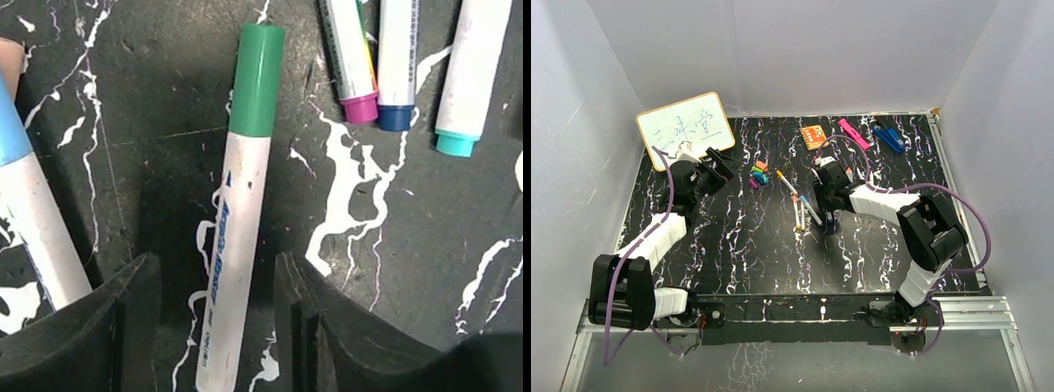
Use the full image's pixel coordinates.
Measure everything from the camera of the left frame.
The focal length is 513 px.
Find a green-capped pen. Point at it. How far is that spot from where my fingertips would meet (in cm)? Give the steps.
Where the fingertips would meet: at (217, 262), depth ≈ 14.9 cm
Green-capped pen: at (241, 148), depth ≈ 14.5 cm
Ahead = object depth - fingertip depth = 14.5 - 14.9 = -0.4 cm
Right of the fingertips ≈ 0.7 cm
Down from the fingertips ≈ -3.3 cm
Straight-line distance = sqrt(ahead^2 + right^2 + down^2) = sqrt((-0.4)^2 + 0.7^2 + (-3.3)^2) = 3.4 cm
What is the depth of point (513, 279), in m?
0.17
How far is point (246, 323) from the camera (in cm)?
17.0
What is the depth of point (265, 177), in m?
0.15
